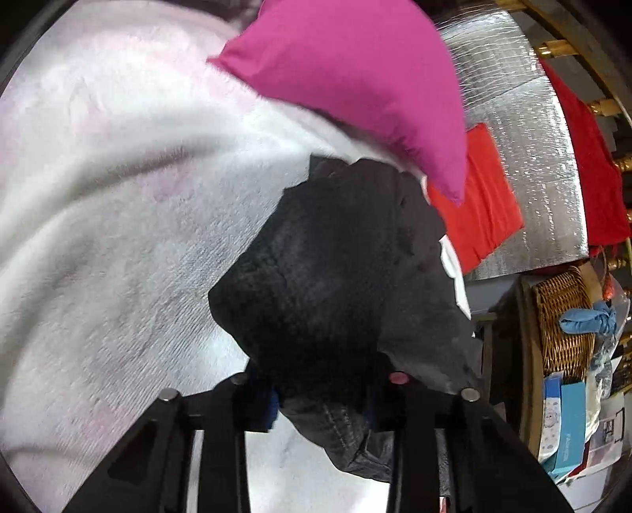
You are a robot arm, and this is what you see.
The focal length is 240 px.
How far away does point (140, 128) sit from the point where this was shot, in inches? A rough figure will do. Approximately 4 in.
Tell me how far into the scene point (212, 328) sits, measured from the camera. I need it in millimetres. Close to 119 mm.
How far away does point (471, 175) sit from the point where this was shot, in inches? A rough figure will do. Roughly 22 in from the viewpoint.
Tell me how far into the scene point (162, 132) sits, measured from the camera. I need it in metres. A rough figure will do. Roughly 0.11 m.
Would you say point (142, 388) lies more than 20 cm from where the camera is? No.
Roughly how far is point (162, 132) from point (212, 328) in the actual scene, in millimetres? About 126 mm.
